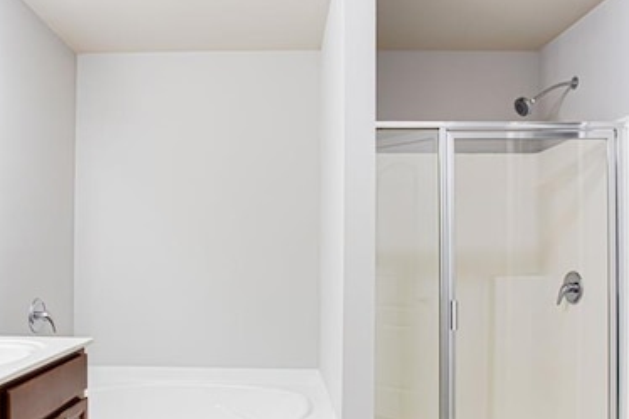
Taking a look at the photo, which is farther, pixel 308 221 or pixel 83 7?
pixel 308 221

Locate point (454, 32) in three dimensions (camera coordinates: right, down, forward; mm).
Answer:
(773, -966, 3203)

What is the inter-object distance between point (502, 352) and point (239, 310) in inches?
58.5

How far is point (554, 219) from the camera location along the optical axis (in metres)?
2.61

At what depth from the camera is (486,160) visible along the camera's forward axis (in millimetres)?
2567

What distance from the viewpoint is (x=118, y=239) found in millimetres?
3244

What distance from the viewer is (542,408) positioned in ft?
8.31

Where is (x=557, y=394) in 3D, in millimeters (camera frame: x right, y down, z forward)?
(1132, 868, 2534)

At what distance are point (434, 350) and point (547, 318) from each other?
593 millimetres

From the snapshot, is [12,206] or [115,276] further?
[115,276]

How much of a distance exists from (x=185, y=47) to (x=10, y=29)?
989 millimetres

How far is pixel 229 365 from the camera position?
3.17 metres

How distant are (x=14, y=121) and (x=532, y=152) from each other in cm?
238

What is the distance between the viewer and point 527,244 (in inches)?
103

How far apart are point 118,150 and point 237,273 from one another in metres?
1.03

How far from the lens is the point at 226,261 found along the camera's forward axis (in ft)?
10.6

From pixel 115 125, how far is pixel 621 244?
2767mm

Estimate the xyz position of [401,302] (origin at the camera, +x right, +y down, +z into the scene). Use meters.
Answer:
(0.39, 0.42, 2.47)

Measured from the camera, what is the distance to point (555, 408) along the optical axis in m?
2.53

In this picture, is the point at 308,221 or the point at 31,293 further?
the point at 308,221

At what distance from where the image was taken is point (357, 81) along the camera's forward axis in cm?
216
